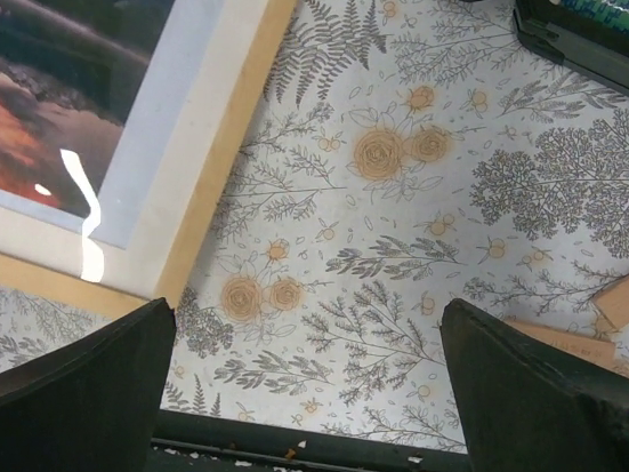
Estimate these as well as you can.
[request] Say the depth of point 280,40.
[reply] Looks like 42.0 cm.
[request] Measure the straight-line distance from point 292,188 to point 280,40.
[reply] I get 12.4 cm.
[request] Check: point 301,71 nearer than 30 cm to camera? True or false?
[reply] false
